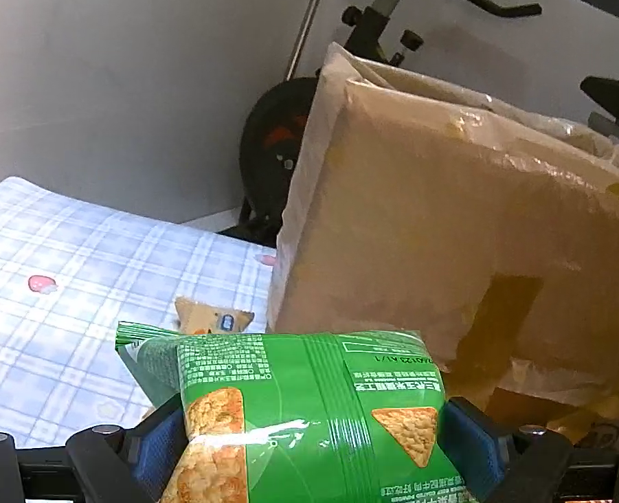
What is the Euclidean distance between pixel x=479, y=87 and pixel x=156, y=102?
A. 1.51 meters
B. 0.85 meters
B
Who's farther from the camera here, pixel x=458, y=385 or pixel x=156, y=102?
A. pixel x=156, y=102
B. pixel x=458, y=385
A
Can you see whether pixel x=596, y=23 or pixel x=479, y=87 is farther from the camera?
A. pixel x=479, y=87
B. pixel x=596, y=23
A
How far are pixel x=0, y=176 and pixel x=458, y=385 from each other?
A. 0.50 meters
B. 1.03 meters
B
